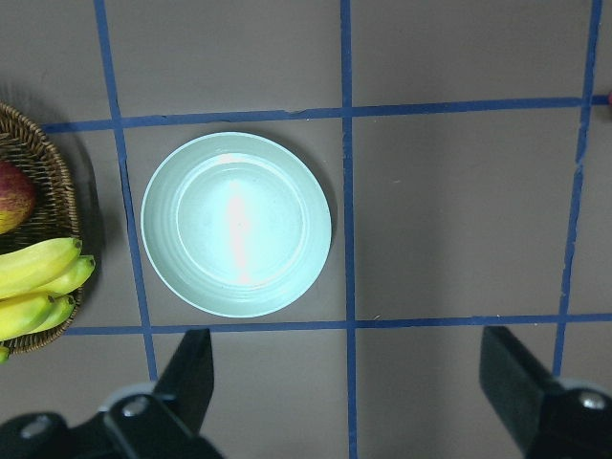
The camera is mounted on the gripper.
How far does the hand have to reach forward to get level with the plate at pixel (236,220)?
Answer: 32.0 cm
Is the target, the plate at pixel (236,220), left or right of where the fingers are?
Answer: left
